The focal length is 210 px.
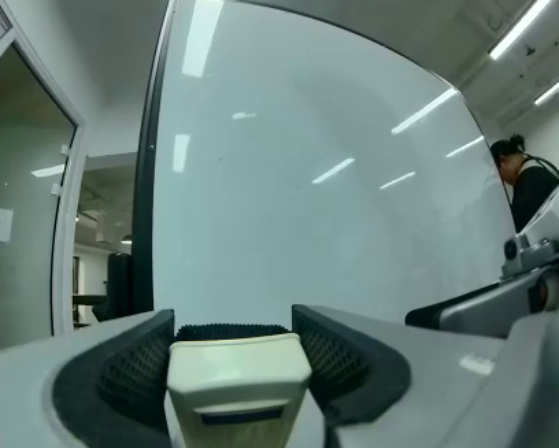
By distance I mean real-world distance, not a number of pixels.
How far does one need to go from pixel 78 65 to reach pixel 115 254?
6.509ft

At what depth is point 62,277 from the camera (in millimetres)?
852

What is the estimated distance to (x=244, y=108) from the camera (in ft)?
0.80

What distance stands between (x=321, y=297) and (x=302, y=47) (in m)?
0.44

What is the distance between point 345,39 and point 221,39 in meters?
0.35

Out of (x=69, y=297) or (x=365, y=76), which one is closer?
(x=365, y=76)

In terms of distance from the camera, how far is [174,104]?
207mm

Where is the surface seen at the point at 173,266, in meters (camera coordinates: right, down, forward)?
(-0.096, 0.041, 0.172)

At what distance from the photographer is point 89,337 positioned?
1.73 inches

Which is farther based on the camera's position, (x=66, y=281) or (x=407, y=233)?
(x=66, y=281)

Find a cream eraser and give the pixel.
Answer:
(237, 406)

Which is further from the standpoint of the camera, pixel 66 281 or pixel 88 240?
pixel 88 240

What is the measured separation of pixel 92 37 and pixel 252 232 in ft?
7.57

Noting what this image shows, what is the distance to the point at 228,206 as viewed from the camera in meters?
0.21

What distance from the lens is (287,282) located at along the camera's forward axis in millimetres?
213

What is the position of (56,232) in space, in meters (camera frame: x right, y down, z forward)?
(-1.448, 0.082, 0.873)

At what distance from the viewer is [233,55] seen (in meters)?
0.27

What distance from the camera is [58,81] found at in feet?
2.25
